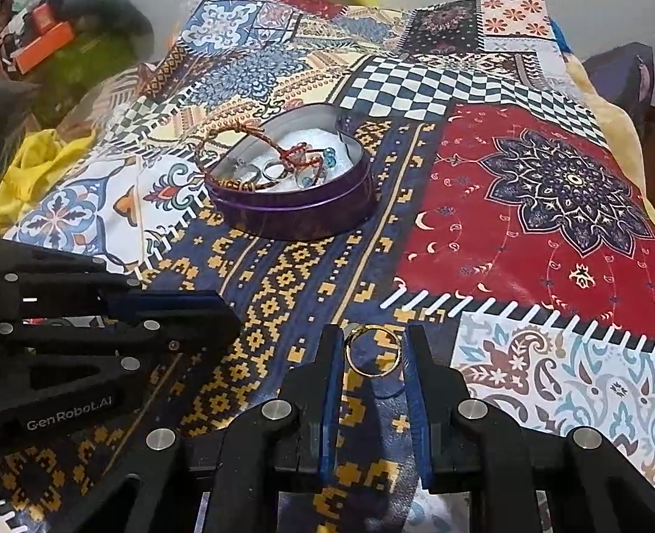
Q1. hey which is further back, pixel (x=367, y=29) or pixel (x=143, y=52)
A1. pixel (x=143, y=52)

Q2. What's the range from the camera to pixel (x=169, y=119)? [cm] Leave out the unit.
A2. 33.2

Q3. Tell me the distance between the camera and pixel (x=186, y=325). [cm] Leave out the unit.
A3. 15.4

Q4. Guess how far pixel (x=247, y=78) is from the lens. [cm] Leave out the unit.
A4. 33.8

Q5. I'm trying to tell which is farther from the camera, pixel (x=520, y=530) or pixel (x=183, y=308).
A5. pixel (x=183, y=308)

Q6. Determine the distance from pixel (x=169, y=119) to pixel (x=186, y=325). [cm] Leave out the unit.
A6. 26.4

